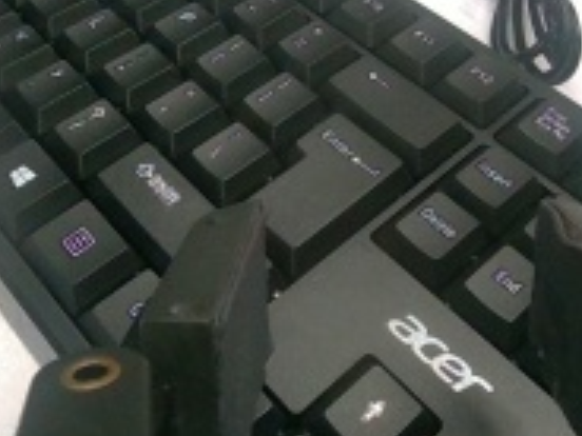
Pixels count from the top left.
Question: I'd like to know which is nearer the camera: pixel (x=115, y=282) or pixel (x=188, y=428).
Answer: Pixel (x=188, y=428) is nearer the lens.

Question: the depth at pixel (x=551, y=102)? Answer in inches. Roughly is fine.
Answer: Somewhere near 6 inches.

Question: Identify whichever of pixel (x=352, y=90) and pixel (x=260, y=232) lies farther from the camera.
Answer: Pixel (x=352, y=90) is deeper.

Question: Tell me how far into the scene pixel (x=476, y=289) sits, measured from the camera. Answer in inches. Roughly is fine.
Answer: Somewhere near 5 inches.

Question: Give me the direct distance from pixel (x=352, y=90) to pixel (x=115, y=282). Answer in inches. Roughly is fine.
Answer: 3 inches

